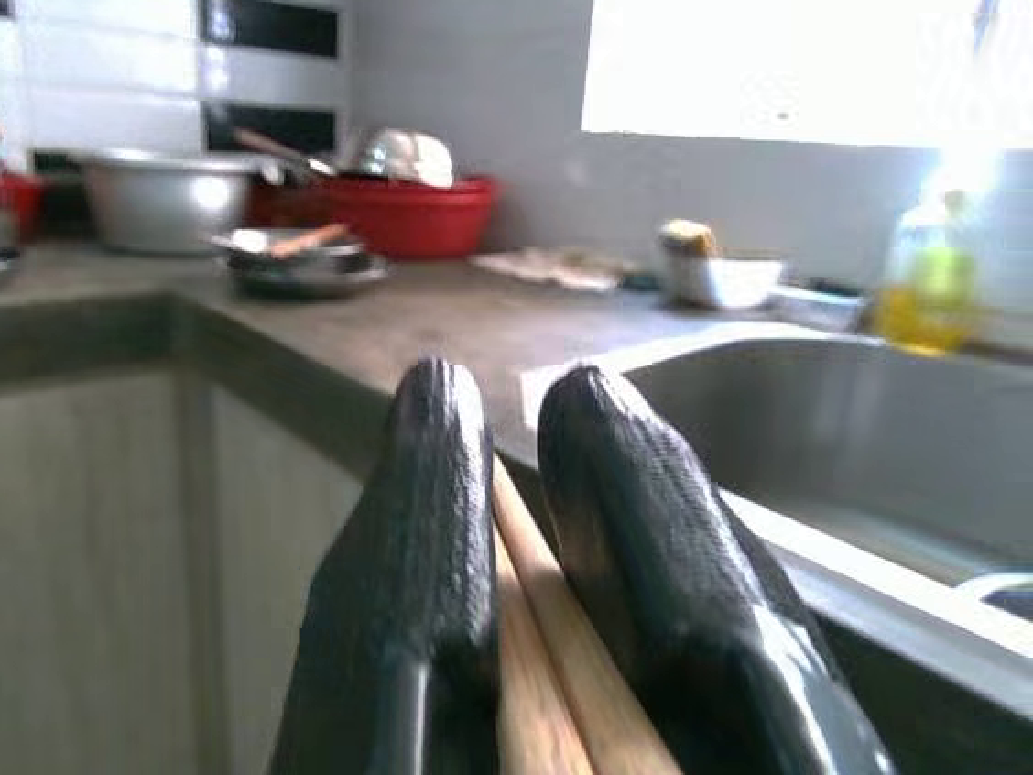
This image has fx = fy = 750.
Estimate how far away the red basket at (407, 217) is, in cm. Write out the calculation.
Real size ~ 21.5 cm
Edges: (332, 218), (488, 216)
Size in pixels = sqrt((488 - 332)**2 + (218 - 216)**2) = 156 px
Depth = focal length * real size / size in pixels = 750 * 21.5 / 156 = 103.4 cm
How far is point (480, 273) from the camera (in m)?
0.93
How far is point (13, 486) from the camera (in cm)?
71.8
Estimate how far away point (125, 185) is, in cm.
91.5
